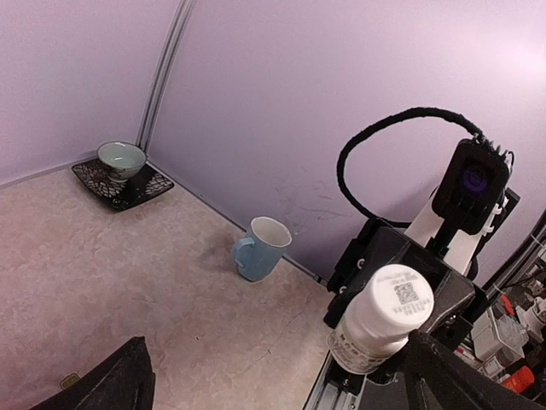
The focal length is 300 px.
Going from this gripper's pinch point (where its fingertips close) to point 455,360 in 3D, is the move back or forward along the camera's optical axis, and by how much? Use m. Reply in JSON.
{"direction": "back", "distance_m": 0.026}

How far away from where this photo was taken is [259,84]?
672 millimetres

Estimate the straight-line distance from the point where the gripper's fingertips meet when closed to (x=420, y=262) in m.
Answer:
0.110

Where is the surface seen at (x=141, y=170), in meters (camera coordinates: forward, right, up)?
(0.700, -0.331, 0.087)

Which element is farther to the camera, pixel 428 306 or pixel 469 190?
pixel 469 190

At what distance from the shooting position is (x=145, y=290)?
18.11 inches

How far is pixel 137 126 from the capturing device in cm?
81.2

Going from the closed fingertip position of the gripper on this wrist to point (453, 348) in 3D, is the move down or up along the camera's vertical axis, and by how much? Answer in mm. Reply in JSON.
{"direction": "down", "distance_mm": 38}

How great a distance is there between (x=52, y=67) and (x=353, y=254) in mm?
655

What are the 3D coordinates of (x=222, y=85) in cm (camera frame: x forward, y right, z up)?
(71.0, -13.0, 30.0)

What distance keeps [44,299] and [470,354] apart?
969 mm

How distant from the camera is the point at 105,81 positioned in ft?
2.004

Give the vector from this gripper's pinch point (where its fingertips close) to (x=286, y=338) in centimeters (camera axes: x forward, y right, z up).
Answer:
(40.8, 2.1, -18.6)

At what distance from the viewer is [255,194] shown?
0.771 meters

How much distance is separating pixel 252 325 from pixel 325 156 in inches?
15.39

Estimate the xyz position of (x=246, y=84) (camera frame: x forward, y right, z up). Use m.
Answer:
(0.683, -0.067, 0.291)

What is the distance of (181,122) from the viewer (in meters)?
0.797

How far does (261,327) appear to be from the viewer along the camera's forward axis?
50.1 centimetres

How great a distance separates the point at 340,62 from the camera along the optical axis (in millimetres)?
581

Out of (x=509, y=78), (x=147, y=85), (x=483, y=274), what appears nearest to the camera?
(x=509, y=78)

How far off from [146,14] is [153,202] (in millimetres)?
465

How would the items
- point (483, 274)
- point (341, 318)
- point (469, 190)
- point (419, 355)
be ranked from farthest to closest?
point (483, 274) → point (469, 190) → point (341, 318) → point (419, 355)

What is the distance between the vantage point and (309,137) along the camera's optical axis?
665 millimetres

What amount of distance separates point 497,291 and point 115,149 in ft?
3.133

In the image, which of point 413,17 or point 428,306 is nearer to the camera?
point 428,306

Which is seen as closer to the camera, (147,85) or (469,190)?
(469,190)

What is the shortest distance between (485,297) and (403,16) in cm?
57.5
